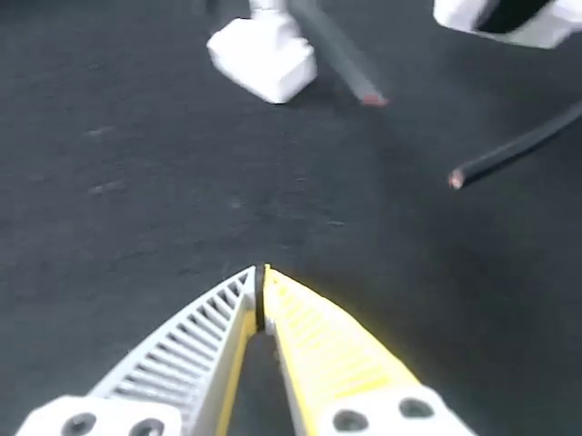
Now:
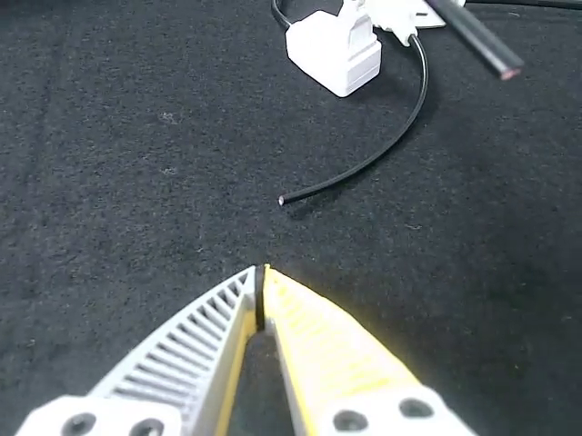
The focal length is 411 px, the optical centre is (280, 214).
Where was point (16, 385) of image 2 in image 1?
out of view
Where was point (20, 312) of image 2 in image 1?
out of view
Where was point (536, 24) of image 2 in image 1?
hidden
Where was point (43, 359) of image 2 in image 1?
out of view
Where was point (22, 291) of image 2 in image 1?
out of view
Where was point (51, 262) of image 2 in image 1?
out of view
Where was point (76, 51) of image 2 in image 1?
out of view
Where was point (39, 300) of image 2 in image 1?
out of view
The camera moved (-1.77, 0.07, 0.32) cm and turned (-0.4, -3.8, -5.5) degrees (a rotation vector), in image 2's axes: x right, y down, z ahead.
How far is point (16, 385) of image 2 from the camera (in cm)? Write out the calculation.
Same point in image 1: out of view, so can't triangulate
Estimated depth ≈ 14.1 cm
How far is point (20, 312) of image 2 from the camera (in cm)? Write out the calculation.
Same point in image 1: out of view, so can't triangulate
Estimated depth ≈ 15.7 cm
